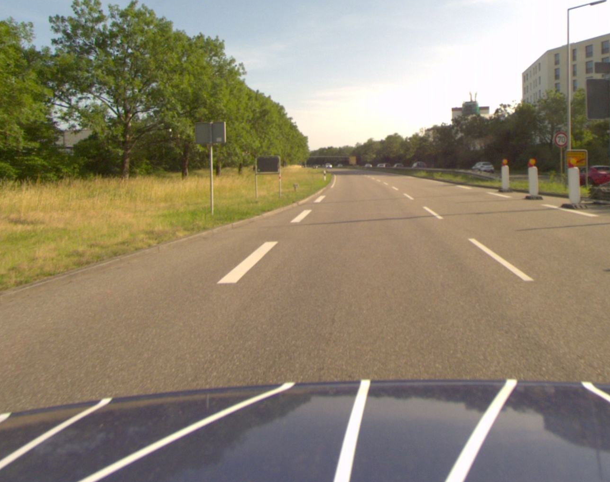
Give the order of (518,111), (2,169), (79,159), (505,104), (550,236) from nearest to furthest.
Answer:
(550,236), (2,169), (79,159), (518,111), (505,104)

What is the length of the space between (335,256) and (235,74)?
3244 centimetres

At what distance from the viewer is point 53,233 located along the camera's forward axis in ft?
36.7

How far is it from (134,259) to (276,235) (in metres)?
3.35

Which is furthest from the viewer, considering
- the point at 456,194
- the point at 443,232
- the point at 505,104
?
the point at 505,104

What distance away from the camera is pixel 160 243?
9.46 metres

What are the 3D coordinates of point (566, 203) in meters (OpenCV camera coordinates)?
(9.23, -1.25, 14.05)

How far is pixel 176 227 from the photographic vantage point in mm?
11327

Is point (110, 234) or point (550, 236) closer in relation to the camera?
point (550, 236)

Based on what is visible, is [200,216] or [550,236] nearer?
[550,236]

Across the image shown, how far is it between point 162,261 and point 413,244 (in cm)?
472

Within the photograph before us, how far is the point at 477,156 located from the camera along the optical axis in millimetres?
71242

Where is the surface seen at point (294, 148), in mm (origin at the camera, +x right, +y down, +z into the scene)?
(-1430, -17111, 78717)

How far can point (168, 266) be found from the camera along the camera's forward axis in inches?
318

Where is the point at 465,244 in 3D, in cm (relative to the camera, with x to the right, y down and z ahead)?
(317, 7, 822)

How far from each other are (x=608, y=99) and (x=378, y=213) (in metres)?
7.88

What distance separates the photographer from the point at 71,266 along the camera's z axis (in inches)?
305

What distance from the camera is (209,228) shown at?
1124 cm

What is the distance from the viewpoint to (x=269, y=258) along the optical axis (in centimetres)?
810

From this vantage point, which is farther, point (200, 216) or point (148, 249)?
point (200, 216)

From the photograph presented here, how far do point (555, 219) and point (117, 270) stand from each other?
32.4ft

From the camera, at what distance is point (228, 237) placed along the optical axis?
1071 centimetres

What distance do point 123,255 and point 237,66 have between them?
34.7 m
